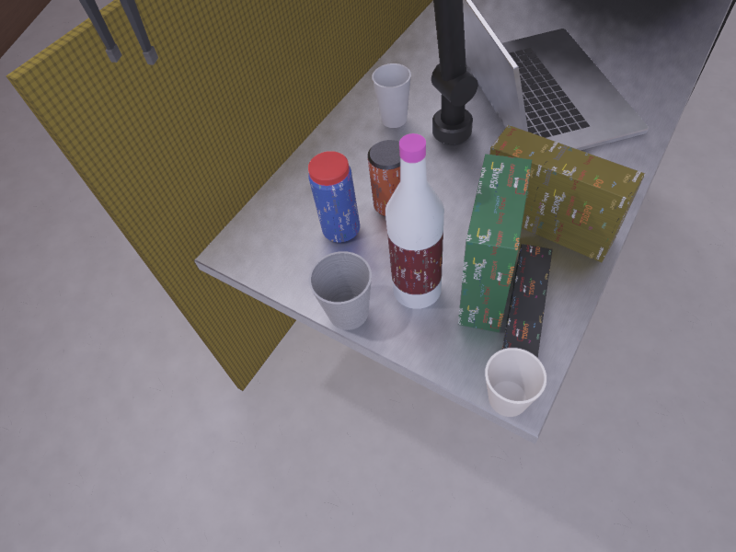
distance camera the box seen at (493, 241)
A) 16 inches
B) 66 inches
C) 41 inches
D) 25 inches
D
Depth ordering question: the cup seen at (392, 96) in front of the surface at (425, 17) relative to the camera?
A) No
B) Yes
B
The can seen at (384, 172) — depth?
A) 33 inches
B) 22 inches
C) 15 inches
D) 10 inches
A
